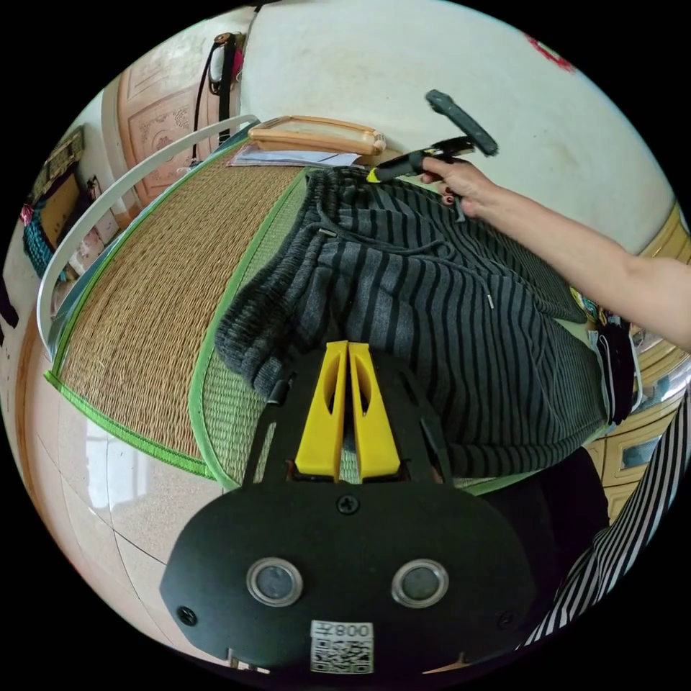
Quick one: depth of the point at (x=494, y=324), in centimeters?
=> Roughly 27.8 centimeters.
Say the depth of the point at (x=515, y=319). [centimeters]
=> Close to 28.9 centimeters.
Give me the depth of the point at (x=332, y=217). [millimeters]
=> About 259 millimeters from the camera.
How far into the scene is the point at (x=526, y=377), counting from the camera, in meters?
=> Looks like 0.250 meters.
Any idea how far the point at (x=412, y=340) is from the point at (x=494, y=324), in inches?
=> 7.1 inches
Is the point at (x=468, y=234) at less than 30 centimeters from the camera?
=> no
